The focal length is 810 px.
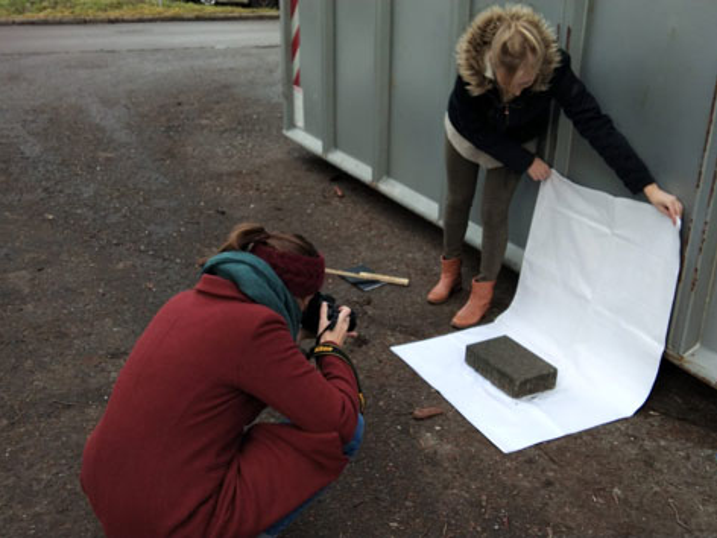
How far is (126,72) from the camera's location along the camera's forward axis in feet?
33.2

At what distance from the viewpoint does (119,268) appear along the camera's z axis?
4907 millimetres

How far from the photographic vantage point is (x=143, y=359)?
6.92 ft

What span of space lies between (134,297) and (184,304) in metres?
2.52

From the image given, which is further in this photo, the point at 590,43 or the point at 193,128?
the point at 193,128

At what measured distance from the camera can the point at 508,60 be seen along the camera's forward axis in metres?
3.34

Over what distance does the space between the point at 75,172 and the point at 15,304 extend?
7.79 ft

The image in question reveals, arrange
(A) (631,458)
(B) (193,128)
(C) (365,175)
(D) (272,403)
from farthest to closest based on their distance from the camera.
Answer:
(B) (193,128) → (C) (365,175) → (A) (631,458) → (D) (272,403)

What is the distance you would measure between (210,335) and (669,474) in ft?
6.40

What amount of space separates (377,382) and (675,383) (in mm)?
1346

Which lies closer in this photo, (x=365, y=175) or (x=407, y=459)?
(x=407, y=459)

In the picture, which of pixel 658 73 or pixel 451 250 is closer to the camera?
pixel 658 73

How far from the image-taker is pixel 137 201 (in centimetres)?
600

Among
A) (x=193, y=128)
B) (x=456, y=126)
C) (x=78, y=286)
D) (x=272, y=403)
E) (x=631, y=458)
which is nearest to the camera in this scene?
(x=272, y=403)

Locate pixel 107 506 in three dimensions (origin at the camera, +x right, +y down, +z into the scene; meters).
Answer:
(-0.65, 0.62, 2.12)

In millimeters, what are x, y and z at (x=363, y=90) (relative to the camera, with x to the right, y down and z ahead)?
(37, -1233, 5605)

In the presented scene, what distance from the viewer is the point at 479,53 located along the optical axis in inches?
138

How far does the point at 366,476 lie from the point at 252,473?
0.98 m

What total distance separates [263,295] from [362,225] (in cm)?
347

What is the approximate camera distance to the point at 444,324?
4273mm

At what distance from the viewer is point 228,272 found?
2.13 metres

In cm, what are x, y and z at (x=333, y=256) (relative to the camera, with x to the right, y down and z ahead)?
(-16, -8, 512)

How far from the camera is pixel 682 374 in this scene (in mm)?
3706
